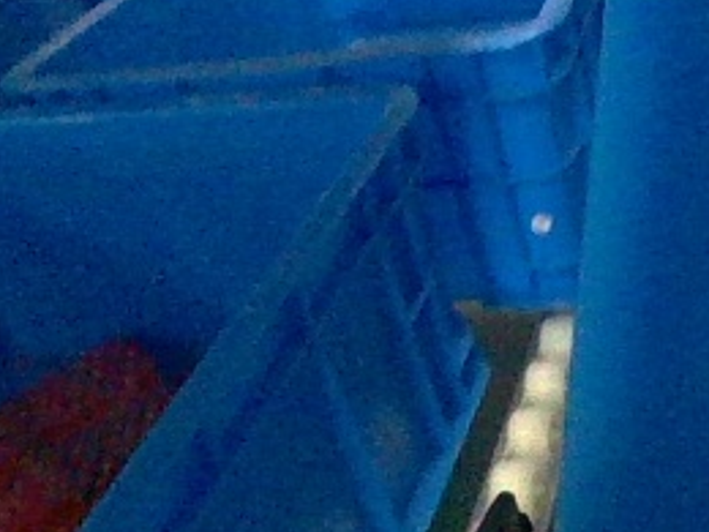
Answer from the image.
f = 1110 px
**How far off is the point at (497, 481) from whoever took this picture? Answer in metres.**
It's about 0.523 m away.

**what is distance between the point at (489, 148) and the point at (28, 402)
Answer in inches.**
I'd say 11.0 in.

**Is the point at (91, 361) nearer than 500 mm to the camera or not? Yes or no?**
no

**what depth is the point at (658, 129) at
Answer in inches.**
Roughly 3.6 in.

